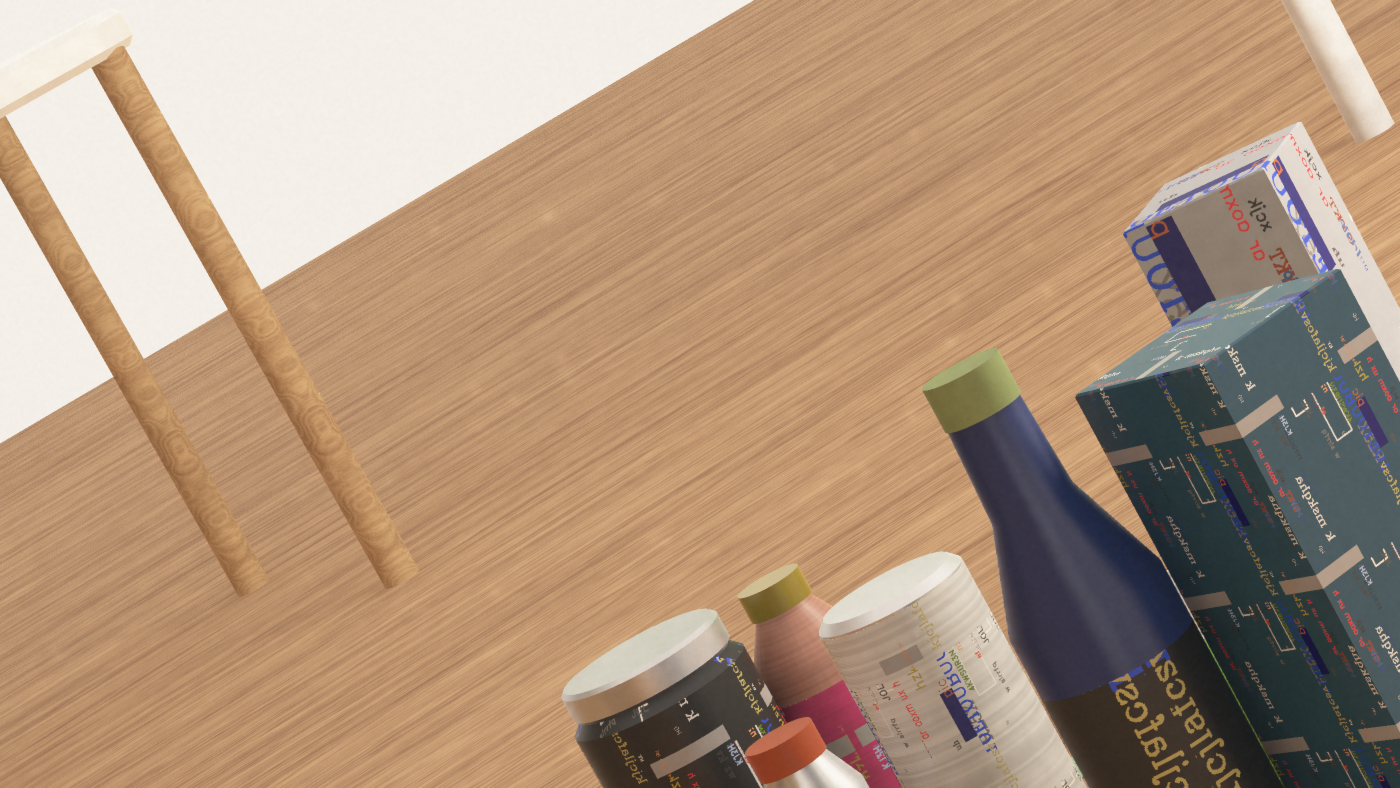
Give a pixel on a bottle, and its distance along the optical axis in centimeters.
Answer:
[1092, 607], 166.4 centimeters

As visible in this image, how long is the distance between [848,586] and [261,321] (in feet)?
2.977

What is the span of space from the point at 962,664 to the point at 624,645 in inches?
8.40

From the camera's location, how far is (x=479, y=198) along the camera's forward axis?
19.988 feet

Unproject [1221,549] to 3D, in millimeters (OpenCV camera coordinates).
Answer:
(180, 54, 1672)

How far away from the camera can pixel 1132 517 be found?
8.059 feet

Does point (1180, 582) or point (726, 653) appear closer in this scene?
point (1180, 582)

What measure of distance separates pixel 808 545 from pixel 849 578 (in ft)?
0.501

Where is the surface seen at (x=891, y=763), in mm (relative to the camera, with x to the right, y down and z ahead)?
(78, 150, 1973)

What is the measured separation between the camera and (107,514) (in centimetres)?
490.5

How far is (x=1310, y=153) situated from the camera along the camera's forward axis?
79.57 inches

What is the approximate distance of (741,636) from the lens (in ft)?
8.805

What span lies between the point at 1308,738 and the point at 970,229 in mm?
2001

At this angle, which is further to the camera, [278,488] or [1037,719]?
[278,488]

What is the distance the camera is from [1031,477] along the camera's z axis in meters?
1.671

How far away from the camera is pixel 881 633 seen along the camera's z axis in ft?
6.369

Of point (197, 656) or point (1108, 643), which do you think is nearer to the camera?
point (1108, 643)

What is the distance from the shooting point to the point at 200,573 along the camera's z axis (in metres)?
4.110
